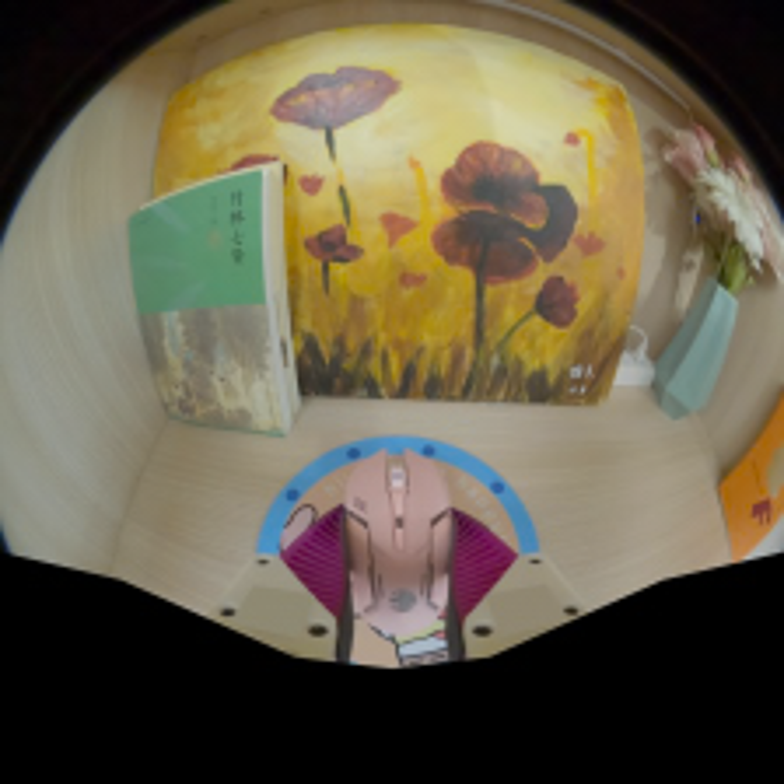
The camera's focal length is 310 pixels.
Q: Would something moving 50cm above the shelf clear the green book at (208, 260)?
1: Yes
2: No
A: 1
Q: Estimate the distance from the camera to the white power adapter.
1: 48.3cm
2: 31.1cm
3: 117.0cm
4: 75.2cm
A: 2
